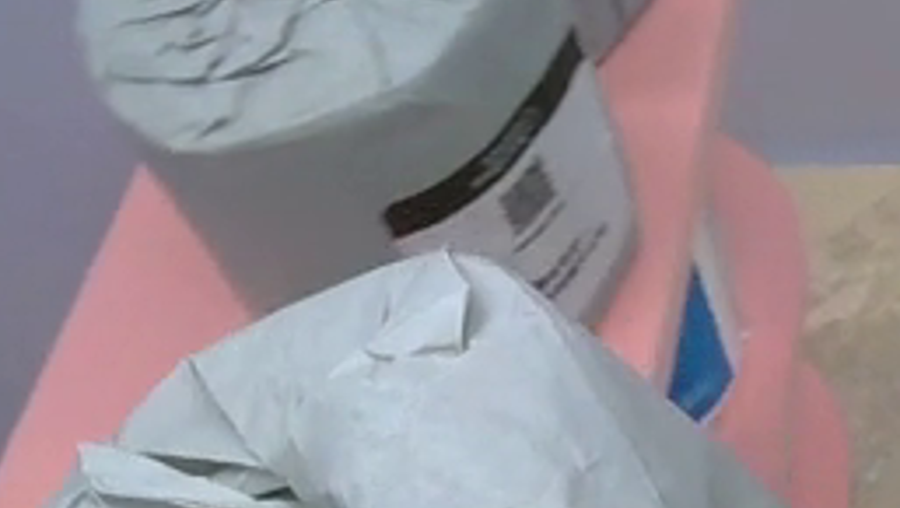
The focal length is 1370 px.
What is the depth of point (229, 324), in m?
0.380
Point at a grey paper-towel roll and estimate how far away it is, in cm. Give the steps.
Location: (323, 15)
Endpoints: (151, 166), (576, 14)
Size in the image = sqrt((576 - 151)^2 + (166 - 14)^2) = 451 px
True size: about 9.2 cm
Depth = focal length * true size / size in the image = 1370 * 9.2 / 451 = 27.9 cm
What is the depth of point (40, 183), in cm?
51.3
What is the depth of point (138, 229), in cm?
41.0
